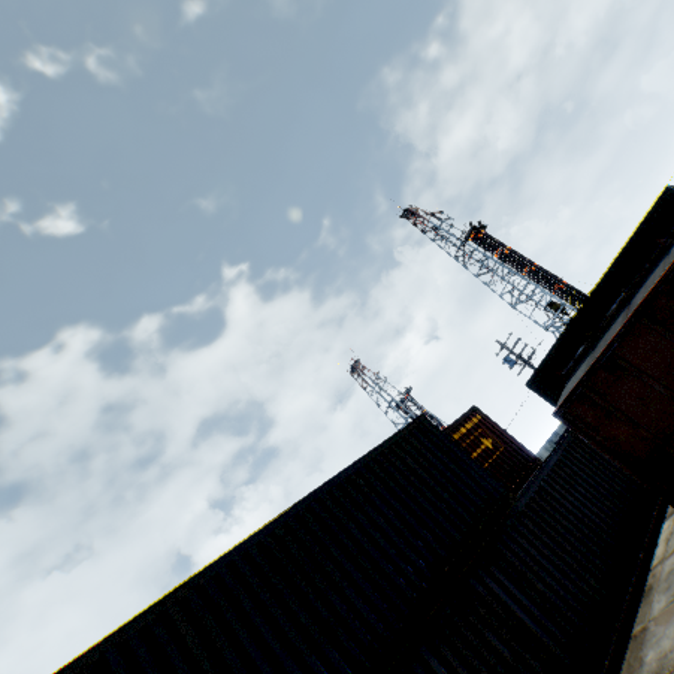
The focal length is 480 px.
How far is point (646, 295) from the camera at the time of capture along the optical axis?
7.84 metres

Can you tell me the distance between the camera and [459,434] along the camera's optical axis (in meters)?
16.7

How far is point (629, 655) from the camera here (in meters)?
9.08

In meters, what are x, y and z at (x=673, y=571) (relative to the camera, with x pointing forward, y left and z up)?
(9.84, -6.90, -4.74)

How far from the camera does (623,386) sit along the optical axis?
8.51m

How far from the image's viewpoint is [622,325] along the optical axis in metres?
8.21

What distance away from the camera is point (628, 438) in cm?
870

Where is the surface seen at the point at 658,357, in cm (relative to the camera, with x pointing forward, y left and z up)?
(801, -557, -33)

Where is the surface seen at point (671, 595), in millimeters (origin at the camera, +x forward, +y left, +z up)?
(9172, -6378, -4850)

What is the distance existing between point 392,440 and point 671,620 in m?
6.06

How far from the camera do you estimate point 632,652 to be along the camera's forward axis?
905 cm

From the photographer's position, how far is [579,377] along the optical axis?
921 centimetres

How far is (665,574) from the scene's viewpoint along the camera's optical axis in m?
10.1

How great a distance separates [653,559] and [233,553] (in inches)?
381
